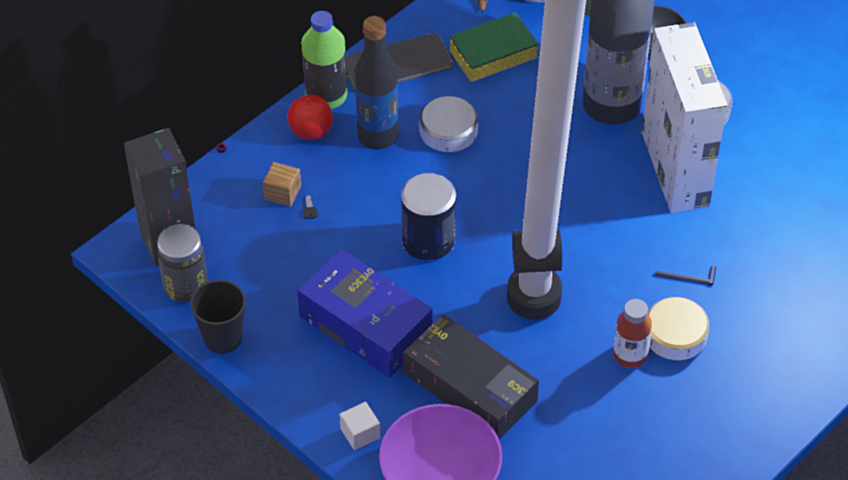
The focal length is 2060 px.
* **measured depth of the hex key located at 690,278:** 2.8 meters
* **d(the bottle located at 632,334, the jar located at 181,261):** 0.6 meters
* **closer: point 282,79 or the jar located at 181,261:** the jar located at 181,261
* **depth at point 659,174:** 2.9 meters
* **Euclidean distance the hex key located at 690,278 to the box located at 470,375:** 0.4 meters
